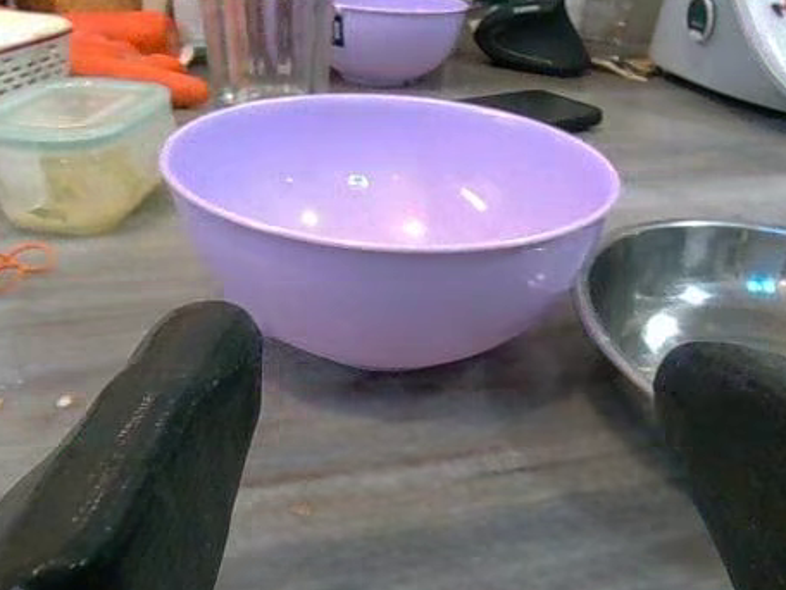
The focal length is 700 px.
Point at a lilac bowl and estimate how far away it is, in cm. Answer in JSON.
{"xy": [392, 232], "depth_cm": 27.0}
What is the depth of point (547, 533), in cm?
17.3
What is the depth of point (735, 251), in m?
0.271
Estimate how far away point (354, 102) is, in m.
0.278
